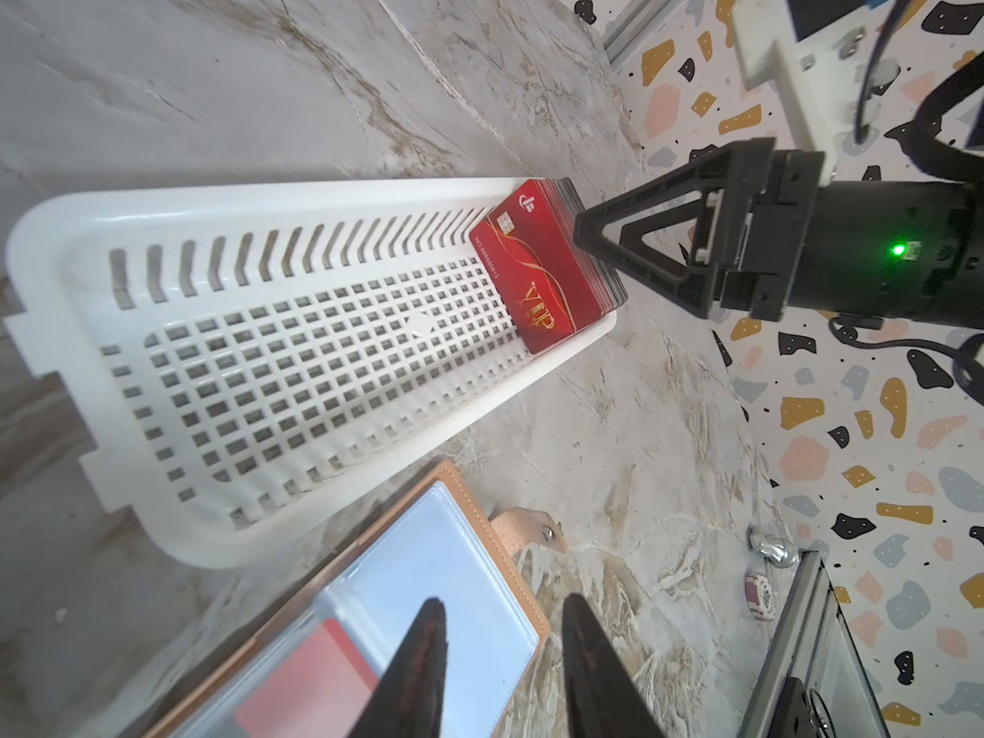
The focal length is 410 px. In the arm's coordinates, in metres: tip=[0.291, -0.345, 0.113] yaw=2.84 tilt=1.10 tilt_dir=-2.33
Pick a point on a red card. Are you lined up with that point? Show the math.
Red card: at (305, 677)
Where the gripper would land if lowered vertically: (347, 611)
Error right in the picture ≈ -0.010 m
Error up in the picture ≈ -0.020 m
Picture right, in the arm's axes = (cos(yaw), sin(yaw)) = (cos(2.84), sin(2.84)) = (-0.955, 0.297)
Picture up, in the arm's axes = (-sin(yaw), cos(yaw)) = (-0.297, -0.955)
Move = error right × picture right + error up × picture up = -0.010 × (-0.955, 0.297) + (-0.020) × (-0.297, -0.955) = (0.015, 0.016) m
Target = tip + move = (0.291, -0.345) + (0.015, 0.016) = (0.306, -0.329) m
Distance to move = √(0.015² + 0.016²) = 0.022 m
Lined up (within 0.02 m)? 0.022 ≥ 0.02, so no
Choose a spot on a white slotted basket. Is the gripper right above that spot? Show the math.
White slotted basket: at (48, 256)
Where the gripper would land if lowered vertically: (347, 611)
Error right in the picture ≈ -0.104 m
Error up in the picture ≈ 0.076 m
Picture right, in the arm's axes = (cos(yaw), sin(yaw)) = (cos(2.84), sin(2.84)) = (-0.955, 0.297)
Picture up, in the arm's axes = (-sin(yaw), cos(yaw)) = (-0.297, -0.955)
Move = error right × picture right + error up × picture up = -0.104 × (-0.955, 0.297) + 0.076 × (-0.297, -0.955) = (0.077, -0.103) m
Target = tip + move = (0.291, -0.345) + (0.077, -0.103) = (0.368, -0.448) m
Distance to move = √(0.077² + (-0.103)²) = 0.129 m
Lined up (within 0.02 m)? 0.129 ≥ 0.02, so no
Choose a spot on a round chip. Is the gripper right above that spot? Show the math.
Round chip: at (759, 595)
Where the gripper would land if lowered vertically: (347, 611)
Error right in the picture ≈ 0.391 m
Error up in the picture ≈ 0.008 m
Picture right, in the arm's axes = (cos(yaw), sin(yaw)) = (cos(2.84), sin(2.84)) = (-0.955, 0.297)
Picture up, in the arm's axes = (-sin(yaw), cos(yaw)) = (-0.297, -0.955)
Move = error right × picture right + error up × picture up = 0.391 × (-0.955, 0.297) + 0.008 × (-0.297, -0.955) = (-0.376, 0.108) m
Target = tip + move = (0.291, -0.345) + (-0.376, 0.108) = (-0.085, -0.237) m
Distance to move = √((-0.376)² + 0.108²) = 0.391 m
Lined up (within 0.02 m)? 0.391 ≥ 0.02, so no
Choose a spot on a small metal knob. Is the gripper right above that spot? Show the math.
Small metal knob: at (771, 553)
Where the gripper would land if lowered vertically: (347, 611)
Error right in the picture ≈ 0.428 m
Error up in the picture ≈ 0.043 m
Picture right, in the arm's axes = (cos(yaw), sin(yaw)) = (cos(2.84), sin(2.84)) = (-0.955, 0.297)
Picture up, in the arm's axes = (-sin(yaw), cos(yaw)) = (-0.297, -0.955)
Move = error right × picture right + error up × picture up = 0.428 × (-0.955, 0.297) + 0.043 × (-0.297, -0.955) = (-0.422, 0.086) m
Target = tip + move = (0.291, -0.345) + (-0.422, 0.086) = (-0.131, -0.259) m
Distance to move = √((-0.422)² + 0.086²) = 0.431 m
Lined up (within 0.02 m)? 0.431 ≥ 0.02, so no
